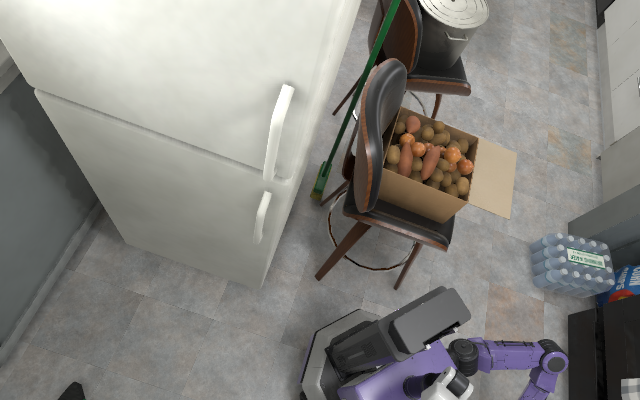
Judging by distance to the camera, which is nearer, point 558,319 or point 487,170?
point 487,170

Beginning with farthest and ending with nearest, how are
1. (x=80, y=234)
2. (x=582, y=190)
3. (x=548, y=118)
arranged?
1. (x=548, y=118)
2. (x=582, y=190)
3. (x=80, y=234)

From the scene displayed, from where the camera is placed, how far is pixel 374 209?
1.389m

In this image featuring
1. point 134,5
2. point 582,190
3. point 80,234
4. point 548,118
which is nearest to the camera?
point 134,5

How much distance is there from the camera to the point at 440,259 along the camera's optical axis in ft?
6.929

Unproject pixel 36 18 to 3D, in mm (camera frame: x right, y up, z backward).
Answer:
(-481, 308, -701)

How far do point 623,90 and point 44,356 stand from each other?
11.226 feet

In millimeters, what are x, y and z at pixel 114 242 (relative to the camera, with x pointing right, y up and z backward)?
(-909, -188, -1827)

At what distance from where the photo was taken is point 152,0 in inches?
23.46

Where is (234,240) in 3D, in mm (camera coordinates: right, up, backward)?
(-278, -132, -1342)

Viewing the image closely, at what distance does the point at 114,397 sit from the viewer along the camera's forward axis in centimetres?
157.3

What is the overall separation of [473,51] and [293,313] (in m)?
2.214

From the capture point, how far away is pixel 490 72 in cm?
282.7

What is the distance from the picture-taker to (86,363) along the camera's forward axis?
1.604m

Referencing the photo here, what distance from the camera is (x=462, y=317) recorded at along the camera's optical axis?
1038 millimetres

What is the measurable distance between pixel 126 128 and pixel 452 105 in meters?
2.158

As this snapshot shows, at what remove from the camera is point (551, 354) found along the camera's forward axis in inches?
53.74

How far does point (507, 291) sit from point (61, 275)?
2.077 metres

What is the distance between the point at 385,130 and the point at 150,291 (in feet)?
3.901

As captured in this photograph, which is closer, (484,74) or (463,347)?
(463,347)

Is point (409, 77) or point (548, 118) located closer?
point (409, 77)

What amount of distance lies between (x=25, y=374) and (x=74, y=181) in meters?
0.744

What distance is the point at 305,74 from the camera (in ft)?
2.076
